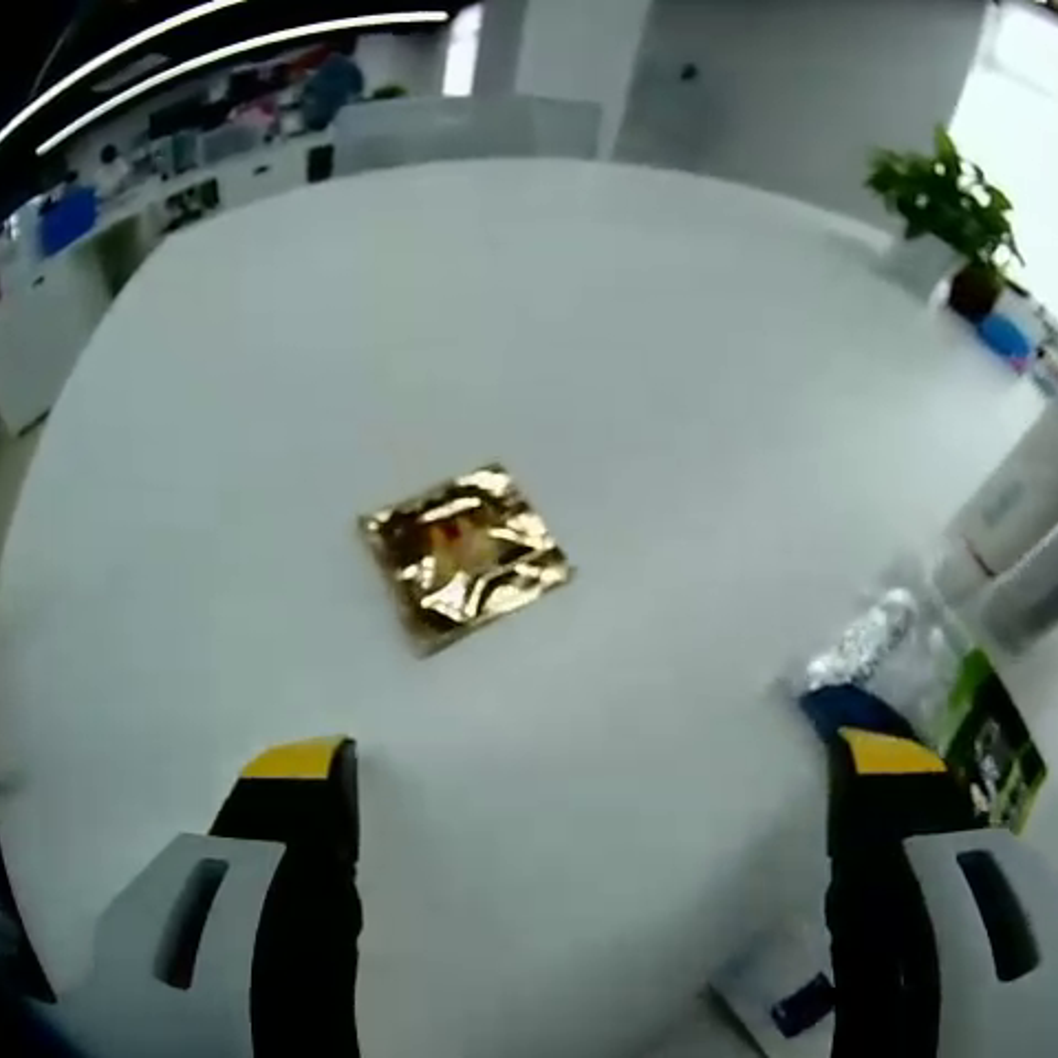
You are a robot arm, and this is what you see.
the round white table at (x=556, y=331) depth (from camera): 26.1 centimetres
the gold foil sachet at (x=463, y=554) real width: 6.1 centimetres
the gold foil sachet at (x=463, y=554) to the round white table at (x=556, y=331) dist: 16.4 centimetres
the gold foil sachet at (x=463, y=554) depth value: 16.5 centimetres
